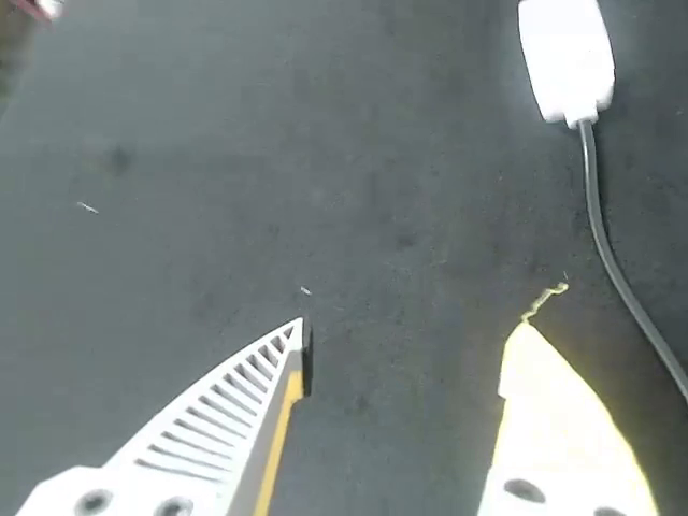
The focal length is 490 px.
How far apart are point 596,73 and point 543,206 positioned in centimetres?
5.9

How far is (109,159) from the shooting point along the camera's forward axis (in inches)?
12.99

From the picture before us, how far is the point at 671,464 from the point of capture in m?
0.169

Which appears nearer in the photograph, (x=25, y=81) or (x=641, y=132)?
(x=641, y=132)

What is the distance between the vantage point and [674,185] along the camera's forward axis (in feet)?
0.638

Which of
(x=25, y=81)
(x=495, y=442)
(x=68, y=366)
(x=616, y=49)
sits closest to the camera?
(x=495, y=442)

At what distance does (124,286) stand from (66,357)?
0.054 metres

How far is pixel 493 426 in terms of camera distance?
0.194 meters

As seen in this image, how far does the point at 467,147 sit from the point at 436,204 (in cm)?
3.1

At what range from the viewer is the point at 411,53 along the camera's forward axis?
26.3 cm

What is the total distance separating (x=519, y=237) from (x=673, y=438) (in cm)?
9.1

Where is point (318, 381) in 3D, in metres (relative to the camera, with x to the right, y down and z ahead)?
(-0.006, 0.060, 0.228)

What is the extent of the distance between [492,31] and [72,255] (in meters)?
0.280

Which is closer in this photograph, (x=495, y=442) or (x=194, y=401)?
(x=194, y=401)

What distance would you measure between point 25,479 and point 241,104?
249 mm

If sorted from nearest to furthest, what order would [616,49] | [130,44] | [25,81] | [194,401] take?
[194,401] → [616,49] → [130,44] → [25,81]

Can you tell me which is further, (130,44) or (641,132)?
(130,44)

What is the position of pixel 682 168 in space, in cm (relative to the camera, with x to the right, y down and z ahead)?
(14.0, -3.4, 19.5)

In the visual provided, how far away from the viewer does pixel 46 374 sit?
29.3 centimetres

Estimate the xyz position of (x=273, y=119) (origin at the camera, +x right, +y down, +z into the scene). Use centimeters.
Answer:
(-3.5, -7.8, 28.6)

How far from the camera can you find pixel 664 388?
0.176 m

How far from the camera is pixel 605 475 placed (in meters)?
0.078

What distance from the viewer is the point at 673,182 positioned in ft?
0.640
